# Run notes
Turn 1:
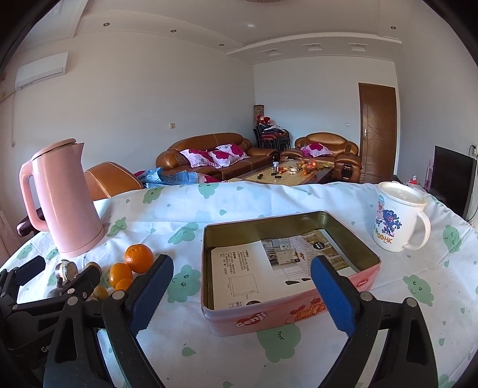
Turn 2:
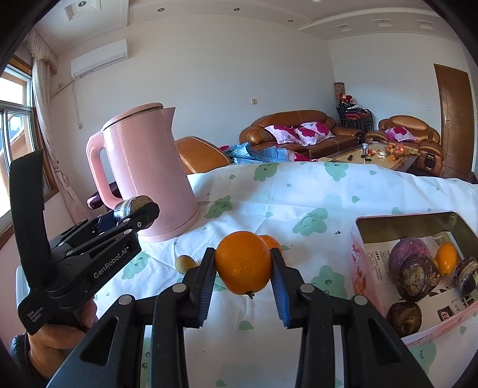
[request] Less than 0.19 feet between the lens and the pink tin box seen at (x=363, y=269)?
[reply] No
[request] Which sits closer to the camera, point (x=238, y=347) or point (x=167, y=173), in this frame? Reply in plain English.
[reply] Out of point (x=238, y=347) and point (x=167, y=173), closest to the camera is point (x=238, y=347).
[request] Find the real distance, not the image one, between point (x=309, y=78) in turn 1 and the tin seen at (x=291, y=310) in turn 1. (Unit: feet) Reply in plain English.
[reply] The distance from point (x=309, y=78) in turn 1 to the tin seen at (x=291, y=310) in turn 1 is 15.3 feet.
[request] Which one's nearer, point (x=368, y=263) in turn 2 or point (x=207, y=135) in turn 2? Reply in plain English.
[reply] For point (x=368, y=263) in turn 2 versus point (x=207, y=135) in turn 2, closer to the camera is point (x=368, y=263) in turn 2.
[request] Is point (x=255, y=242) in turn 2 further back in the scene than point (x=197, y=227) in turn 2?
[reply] No
